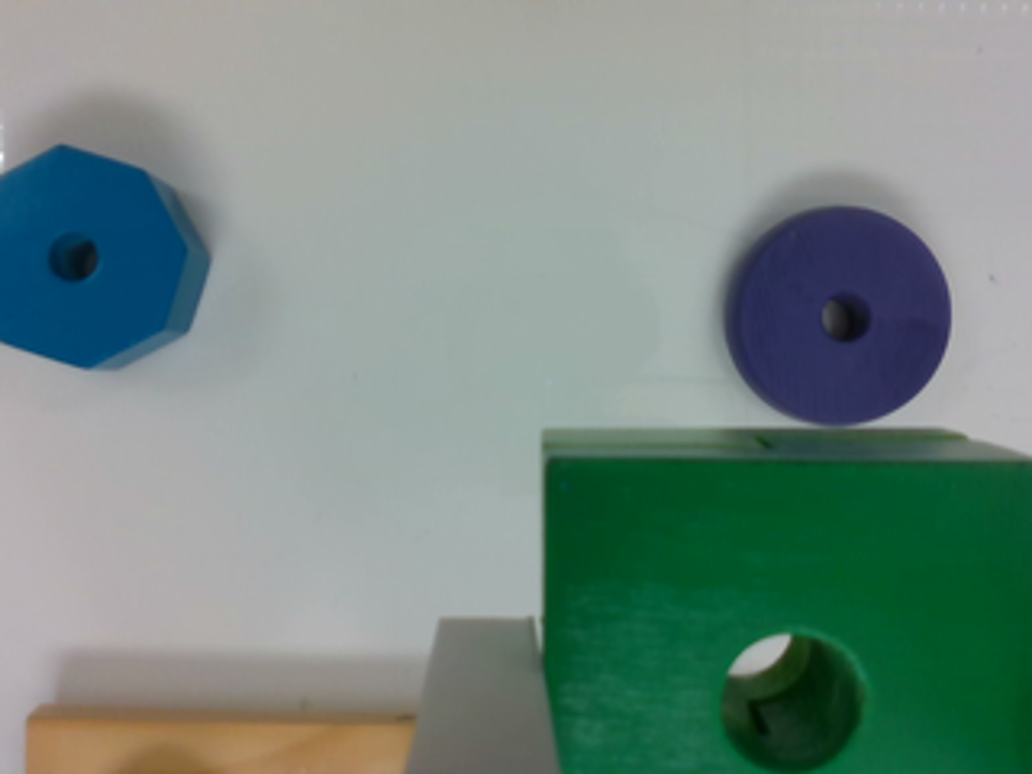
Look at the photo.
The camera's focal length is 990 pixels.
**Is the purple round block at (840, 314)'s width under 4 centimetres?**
No

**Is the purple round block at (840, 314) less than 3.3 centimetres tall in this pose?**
Yes

